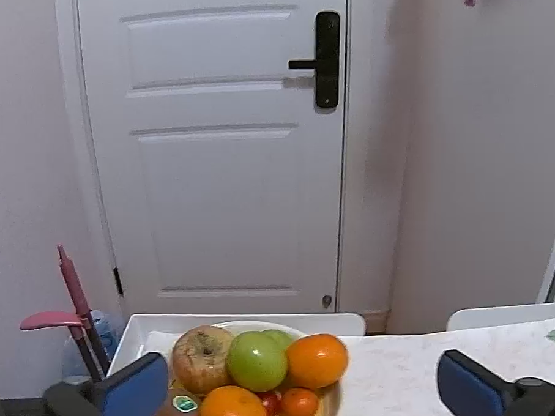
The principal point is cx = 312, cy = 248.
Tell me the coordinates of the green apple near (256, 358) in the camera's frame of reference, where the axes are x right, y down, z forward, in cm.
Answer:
(-4.1, 9.0, 38.7)
